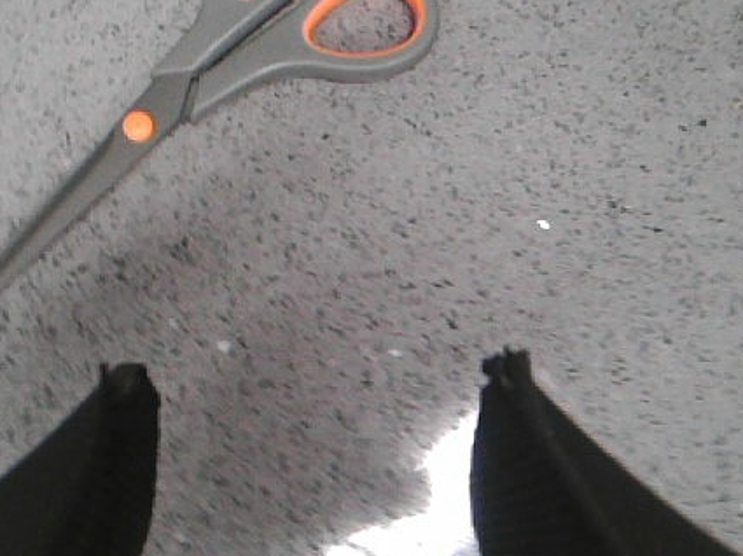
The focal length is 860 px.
To line the gripper up with the scissors, it should move 27 mm to the left and 10 mm up.
Counting only the direction the gripper points, the scissors is ahead of the jaw tips by 196 mm.
